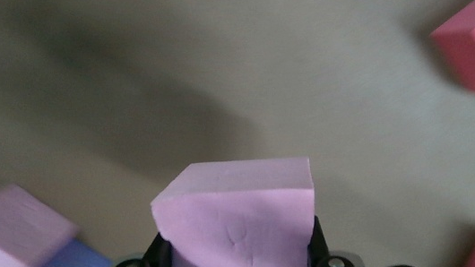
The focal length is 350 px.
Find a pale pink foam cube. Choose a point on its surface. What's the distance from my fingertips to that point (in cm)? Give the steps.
Where the fingertips would meet: pixel (242, 229), depth ≈ 16.4 cm
Pale pink foam cube: pixel (237, 219), depth ≈ 12.5 cm
Forward = object depth − fingertip depth = 12.5 − 16.4 = -3.9 cm
Right of the fingertips ≈ 0.0 cm
Down from the fingertips ≈ -1.8 cm
Total distance = √(forward² + right² + down²) = √((-3.9)² + 0.0² + (-1.8)²) = 4.3 cm
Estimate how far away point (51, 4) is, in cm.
27.0
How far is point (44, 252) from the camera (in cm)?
25.2
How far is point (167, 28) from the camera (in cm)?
27.1
